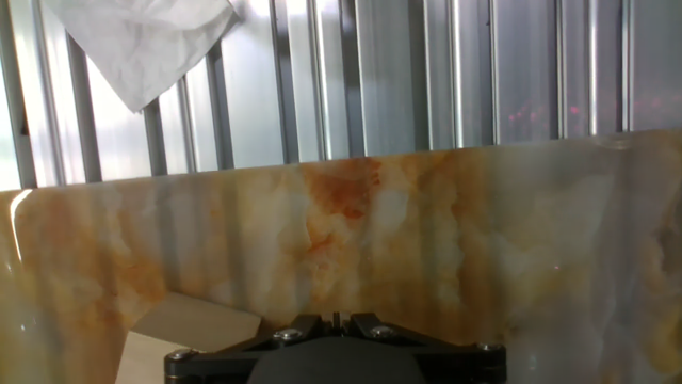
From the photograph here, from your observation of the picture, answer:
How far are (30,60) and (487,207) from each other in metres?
0.286

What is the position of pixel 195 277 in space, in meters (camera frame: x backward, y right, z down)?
(-0.301, -0.093, 0.056)

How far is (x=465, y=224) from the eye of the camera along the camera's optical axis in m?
0.296

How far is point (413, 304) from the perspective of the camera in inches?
11.96

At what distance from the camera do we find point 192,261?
29.9 centimetres

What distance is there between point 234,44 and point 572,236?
23.4cm

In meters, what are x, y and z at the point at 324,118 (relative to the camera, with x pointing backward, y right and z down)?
(-0.290, -0.012, -0.042)

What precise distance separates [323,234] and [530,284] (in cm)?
13.2

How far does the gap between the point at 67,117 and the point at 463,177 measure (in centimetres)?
24.0

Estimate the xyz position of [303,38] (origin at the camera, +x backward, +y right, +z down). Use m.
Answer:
(-0.284, -0.024, -0.088)

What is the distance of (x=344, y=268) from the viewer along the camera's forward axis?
0.982 feet

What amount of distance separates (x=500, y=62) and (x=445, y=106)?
40 mm

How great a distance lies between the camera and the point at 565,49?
285mm

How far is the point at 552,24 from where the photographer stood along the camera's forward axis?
283 millimetres

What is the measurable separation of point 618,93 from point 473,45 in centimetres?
9.2

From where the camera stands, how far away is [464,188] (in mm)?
294

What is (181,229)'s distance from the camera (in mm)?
297

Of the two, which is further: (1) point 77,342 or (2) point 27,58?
(1) point 77,342

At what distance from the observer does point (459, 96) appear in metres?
0.289
